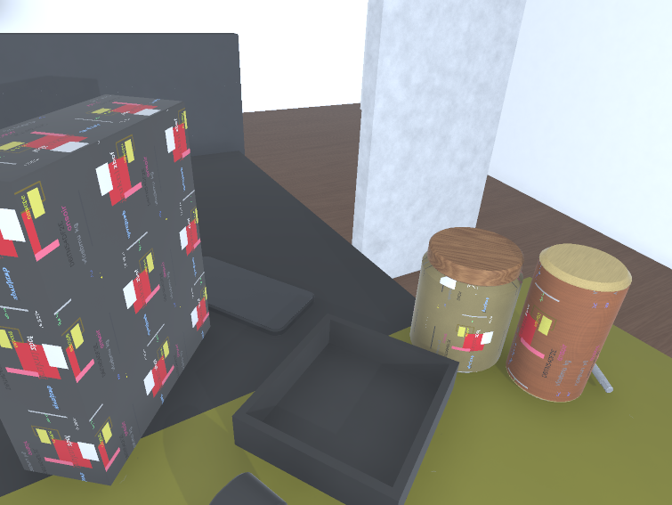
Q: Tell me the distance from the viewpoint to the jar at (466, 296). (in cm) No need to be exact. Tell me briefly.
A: It's 37 centimetres away.
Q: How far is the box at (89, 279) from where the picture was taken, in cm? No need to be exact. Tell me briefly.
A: Approximately 26 centimetres.
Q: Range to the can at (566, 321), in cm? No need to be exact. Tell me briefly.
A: Close to 35 centimetres.
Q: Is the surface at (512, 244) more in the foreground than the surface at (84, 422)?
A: no
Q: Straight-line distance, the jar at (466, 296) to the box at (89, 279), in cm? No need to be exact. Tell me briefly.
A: Approximately 27 centimetres.
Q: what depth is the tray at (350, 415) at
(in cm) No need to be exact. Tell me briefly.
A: The camera is 36 centimetres from the tray at (350, 415).
